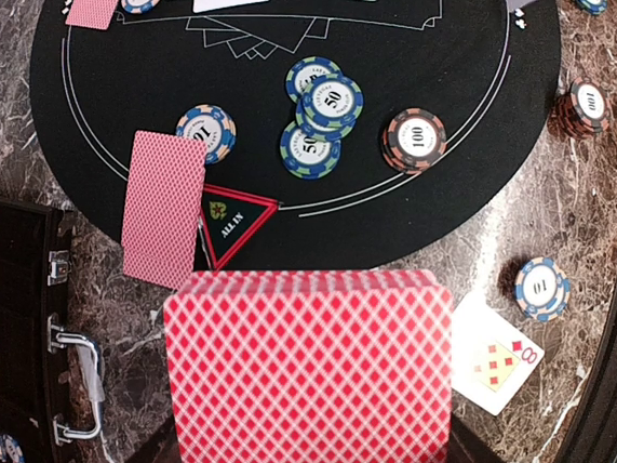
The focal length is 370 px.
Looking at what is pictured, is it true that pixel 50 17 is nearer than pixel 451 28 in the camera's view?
No

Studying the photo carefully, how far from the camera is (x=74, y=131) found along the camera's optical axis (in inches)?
10.28

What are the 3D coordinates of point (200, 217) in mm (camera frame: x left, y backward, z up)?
(74, -248, 9)

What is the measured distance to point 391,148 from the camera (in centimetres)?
23.1

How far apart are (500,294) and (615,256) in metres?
0.115

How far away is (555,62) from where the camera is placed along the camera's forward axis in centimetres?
22.8

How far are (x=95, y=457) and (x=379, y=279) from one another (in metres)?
0.353

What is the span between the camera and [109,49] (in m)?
0.258

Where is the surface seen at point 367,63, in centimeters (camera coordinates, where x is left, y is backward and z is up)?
(-4.2, -24.1, 11.8)

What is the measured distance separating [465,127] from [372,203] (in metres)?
0.087

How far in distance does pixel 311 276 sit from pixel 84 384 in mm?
293

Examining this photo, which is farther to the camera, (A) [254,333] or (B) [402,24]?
(B) [402,24]

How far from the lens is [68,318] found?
26.6 cm

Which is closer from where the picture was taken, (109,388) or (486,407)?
(486,407)

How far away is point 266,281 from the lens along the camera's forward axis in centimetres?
8.3

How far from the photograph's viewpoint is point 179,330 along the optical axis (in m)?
0.076

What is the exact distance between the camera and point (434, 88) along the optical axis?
0.238 meters

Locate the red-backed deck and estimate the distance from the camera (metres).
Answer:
(308, 378), 0.074 metres
